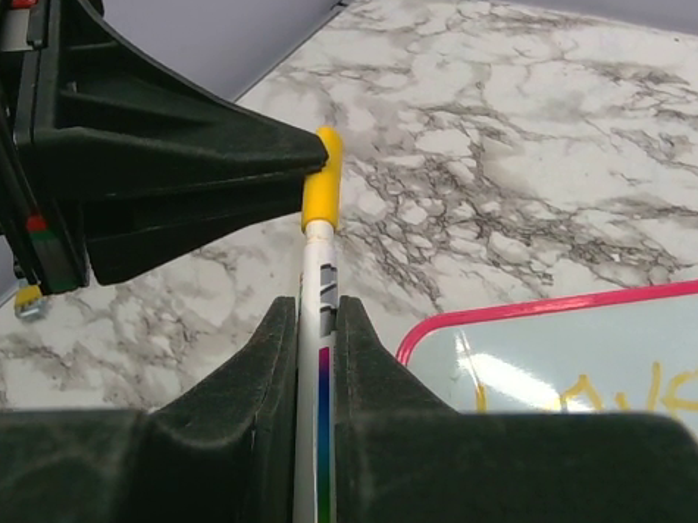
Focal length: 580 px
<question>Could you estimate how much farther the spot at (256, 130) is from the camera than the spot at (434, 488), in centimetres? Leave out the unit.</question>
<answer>15.2</answer>
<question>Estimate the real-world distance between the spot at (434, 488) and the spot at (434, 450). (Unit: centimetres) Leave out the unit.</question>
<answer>0.2</answer>
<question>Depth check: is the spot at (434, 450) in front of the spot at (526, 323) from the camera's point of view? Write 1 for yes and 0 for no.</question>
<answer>1</answer>
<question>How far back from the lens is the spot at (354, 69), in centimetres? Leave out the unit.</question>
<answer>68.4</answer>
